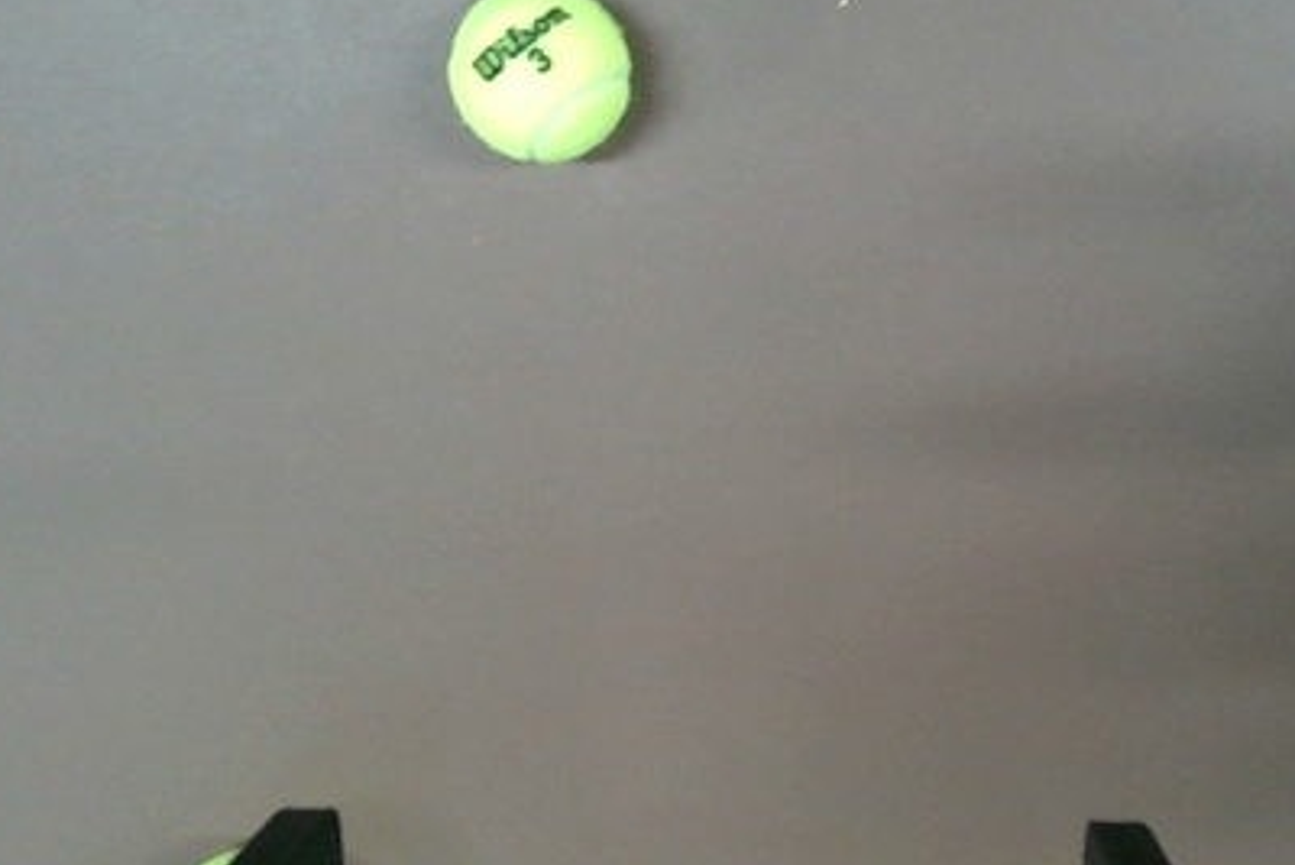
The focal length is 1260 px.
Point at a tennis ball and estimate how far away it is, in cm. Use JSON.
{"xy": [542, 59], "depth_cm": 46.0}
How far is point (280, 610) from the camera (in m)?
0.583
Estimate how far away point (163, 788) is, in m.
0.608
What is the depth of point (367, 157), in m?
0.529
